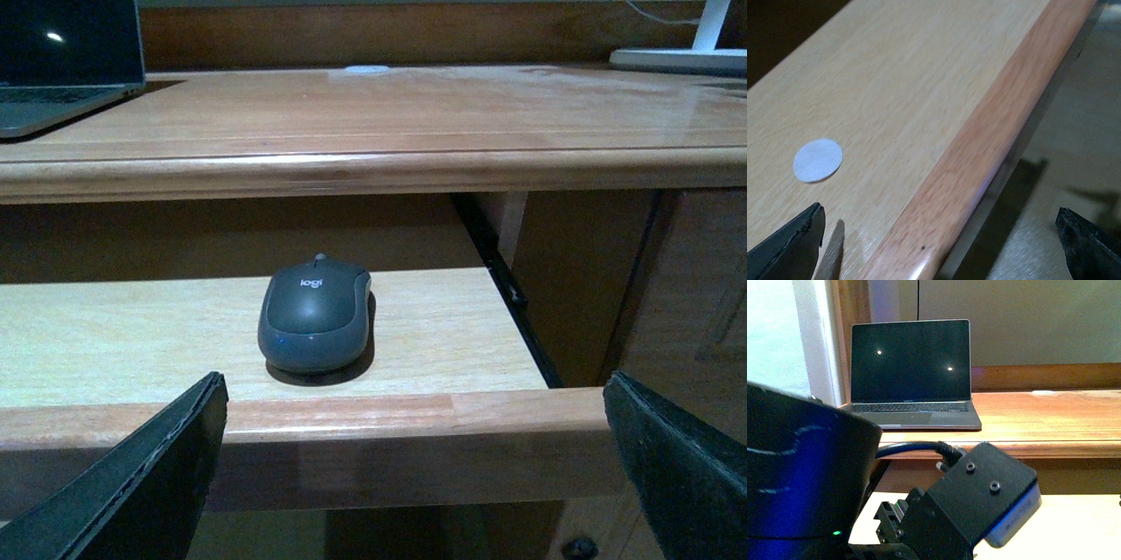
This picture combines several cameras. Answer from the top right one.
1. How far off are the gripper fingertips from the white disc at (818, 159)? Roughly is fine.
7 cm
